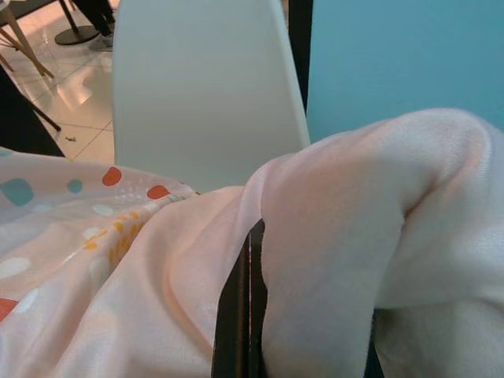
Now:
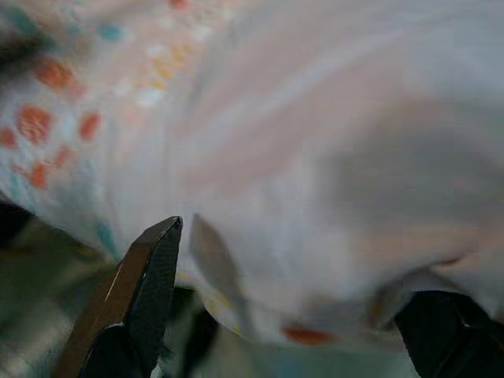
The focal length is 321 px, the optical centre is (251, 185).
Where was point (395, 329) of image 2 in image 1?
on the gripper
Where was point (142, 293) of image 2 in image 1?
on the gripper
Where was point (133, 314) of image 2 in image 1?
on the gripper
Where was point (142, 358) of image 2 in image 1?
on the gripper
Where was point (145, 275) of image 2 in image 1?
on the gripper
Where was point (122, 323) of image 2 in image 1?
on the gripper
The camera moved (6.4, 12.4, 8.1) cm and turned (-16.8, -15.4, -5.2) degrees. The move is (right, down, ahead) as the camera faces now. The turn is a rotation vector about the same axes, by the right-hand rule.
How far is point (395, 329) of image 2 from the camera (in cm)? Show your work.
Same point in image 1: it moves with the camera, so can't triangulate
Estimated depth ≈ 8.8 cm
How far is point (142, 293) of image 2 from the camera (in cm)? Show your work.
Same point in image 1: it moves with the camera, so can't triangulate
Estimated depth ≈ 7.6 cm
